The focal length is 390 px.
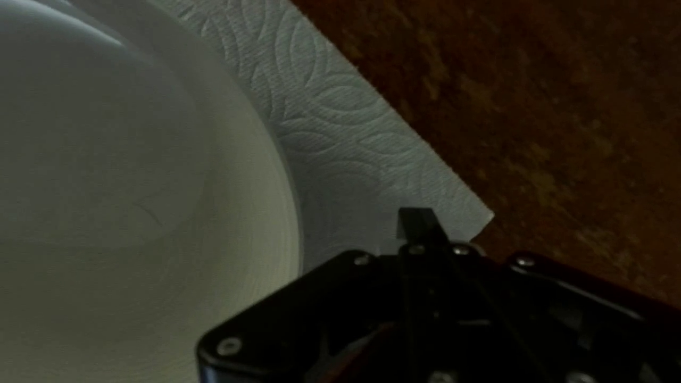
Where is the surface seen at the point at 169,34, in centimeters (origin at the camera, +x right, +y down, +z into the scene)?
(-6.9, -6.3, 15.6)

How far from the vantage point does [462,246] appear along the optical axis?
0.432 ft

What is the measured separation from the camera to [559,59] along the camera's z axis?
0.16m

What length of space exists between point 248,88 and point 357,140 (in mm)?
52

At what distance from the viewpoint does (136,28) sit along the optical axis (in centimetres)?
15.6

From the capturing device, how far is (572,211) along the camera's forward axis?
18.1cm

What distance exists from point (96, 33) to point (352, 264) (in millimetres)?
142

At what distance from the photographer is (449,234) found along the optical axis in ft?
0.61

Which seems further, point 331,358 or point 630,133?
point 630,133

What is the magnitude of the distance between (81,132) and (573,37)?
0.708ft

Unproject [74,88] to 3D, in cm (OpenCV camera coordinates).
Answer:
(-11.6, -4.5, 16.9)

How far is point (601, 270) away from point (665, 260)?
2.9cm

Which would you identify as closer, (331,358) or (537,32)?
(331,358)

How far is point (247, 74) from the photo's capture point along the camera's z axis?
0.552ft

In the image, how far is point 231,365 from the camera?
0.08 meters

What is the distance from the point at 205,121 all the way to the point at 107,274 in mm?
96

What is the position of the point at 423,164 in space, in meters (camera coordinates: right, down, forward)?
(0.036, -0.013, 0.177)

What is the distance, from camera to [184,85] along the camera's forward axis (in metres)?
0.17

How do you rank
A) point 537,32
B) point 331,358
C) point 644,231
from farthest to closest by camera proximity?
point 644,231 > point 537,32 > point 331,358

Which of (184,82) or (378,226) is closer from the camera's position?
(184,82)

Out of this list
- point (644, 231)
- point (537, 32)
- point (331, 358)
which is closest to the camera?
point (331, 358)

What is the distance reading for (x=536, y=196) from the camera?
17.9 cm

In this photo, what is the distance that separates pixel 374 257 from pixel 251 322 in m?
0.04
